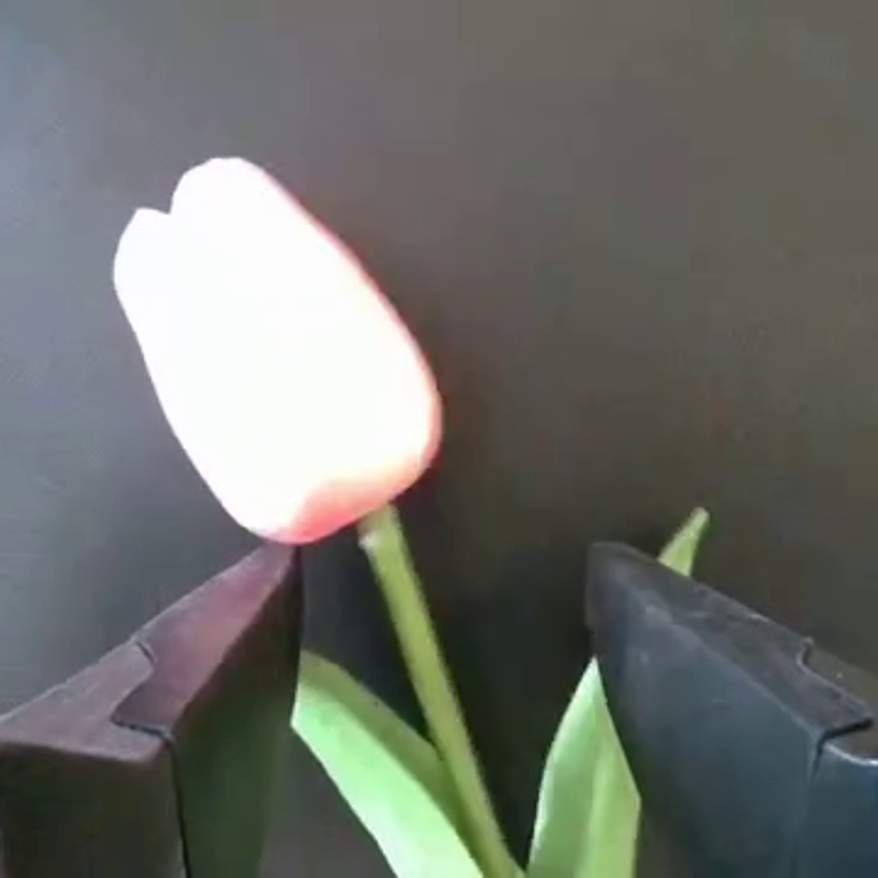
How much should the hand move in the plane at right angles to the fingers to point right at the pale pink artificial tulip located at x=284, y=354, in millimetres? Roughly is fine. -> left: 22; up: 34
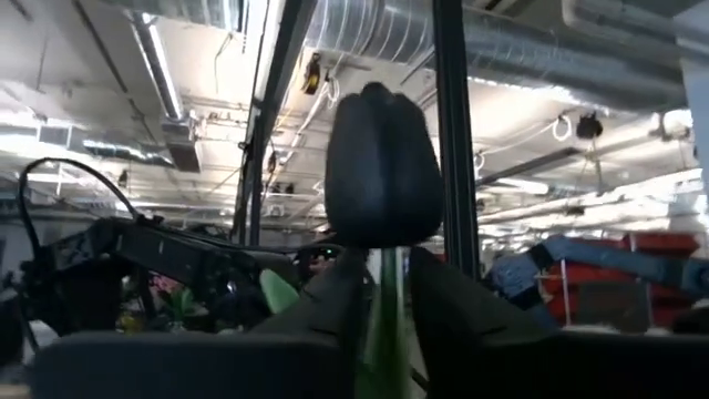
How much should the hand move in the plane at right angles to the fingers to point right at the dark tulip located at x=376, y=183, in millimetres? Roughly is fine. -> left: 5; up: 26
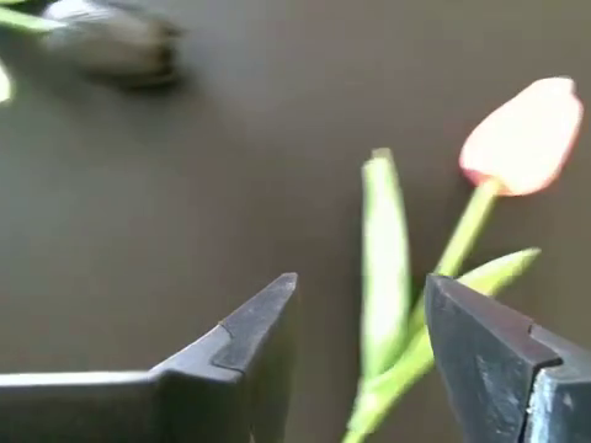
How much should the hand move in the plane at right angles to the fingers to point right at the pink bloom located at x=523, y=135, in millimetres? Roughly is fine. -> right: 64; up: 33
